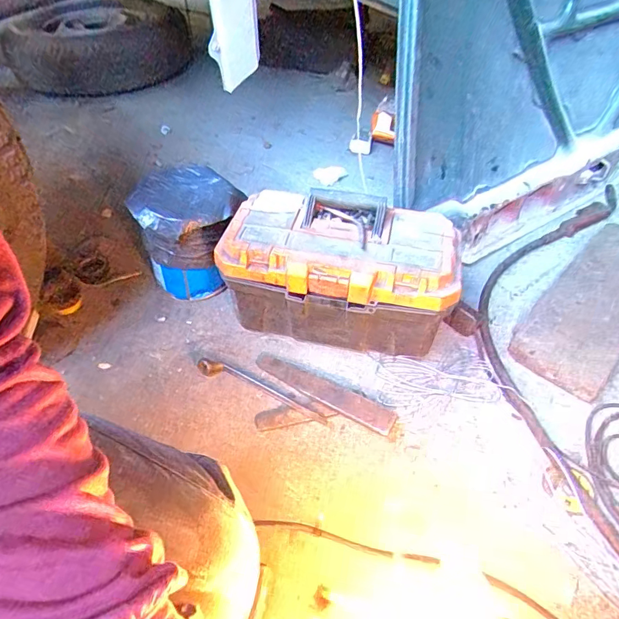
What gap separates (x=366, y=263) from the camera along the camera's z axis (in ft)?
2.19

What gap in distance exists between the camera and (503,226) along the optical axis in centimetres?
101.0

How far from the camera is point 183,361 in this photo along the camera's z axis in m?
0.79

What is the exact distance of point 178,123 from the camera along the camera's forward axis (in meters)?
1.40

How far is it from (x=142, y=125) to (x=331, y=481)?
131.3cm

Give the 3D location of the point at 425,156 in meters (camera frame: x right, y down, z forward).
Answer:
(0.220, -0.290, 0.838)

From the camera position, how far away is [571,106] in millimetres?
1005

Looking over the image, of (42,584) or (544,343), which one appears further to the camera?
(544,343)

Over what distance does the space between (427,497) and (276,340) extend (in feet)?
1.22

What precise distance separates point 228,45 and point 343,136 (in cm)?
53.7

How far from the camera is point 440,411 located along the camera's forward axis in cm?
71.7

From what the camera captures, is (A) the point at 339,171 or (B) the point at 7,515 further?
(A) the point at 339,171

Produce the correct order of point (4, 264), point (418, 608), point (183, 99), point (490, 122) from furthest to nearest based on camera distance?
point (183, 99)
point (490, 122)
point (418, 608)
point (4, 264)

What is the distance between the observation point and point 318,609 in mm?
531

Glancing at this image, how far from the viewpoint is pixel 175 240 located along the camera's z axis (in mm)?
770

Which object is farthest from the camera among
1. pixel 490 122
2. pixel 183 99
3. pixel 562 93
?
pixel 183 99

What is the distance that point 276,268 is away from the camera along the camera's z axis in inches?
27.02

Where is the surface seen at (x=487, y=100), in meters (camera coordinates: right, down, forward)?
(0.334, -0.391, 0.827)

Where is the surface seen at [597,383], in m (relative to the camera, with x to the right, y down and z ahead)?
(0.463, 0.120, 0.709)

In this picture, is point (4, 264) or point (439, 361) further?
point (439, 361)

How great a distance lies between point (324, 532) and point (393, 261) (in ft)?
1.30

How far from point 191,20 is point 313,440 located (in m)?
1.71

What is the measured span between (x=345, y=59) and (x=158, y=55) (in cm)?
69.9
